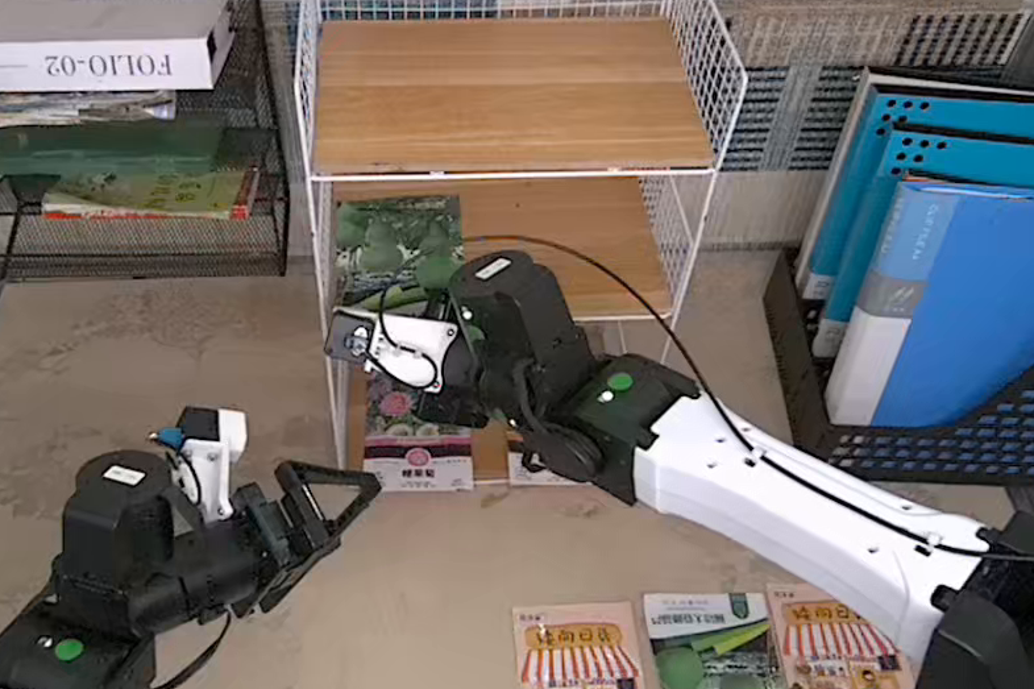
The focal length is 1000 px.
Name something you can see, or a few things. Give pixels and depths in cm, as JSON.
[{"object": "white folio box", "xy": [186, 36], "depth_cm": 80.3}, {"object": "red green book", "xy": [157, 194], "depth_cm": 102.3}, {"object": "green book in tray", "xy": [90, 149], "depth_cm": 97.1}, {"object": "black file holder", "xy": [1020, 435], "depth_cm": 95.8}]
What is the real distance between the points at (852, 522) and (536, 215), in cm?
48.2
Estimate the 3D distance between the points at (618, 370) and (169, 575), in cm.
31.6
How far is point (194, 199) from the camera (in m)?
1.02
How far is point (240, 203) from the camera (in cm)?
101.8
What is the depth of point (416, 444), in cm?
104.8
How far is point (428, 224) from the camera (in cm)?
90.7
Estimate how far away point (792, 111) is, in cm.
112.0
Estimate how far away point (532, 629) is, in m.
0.93
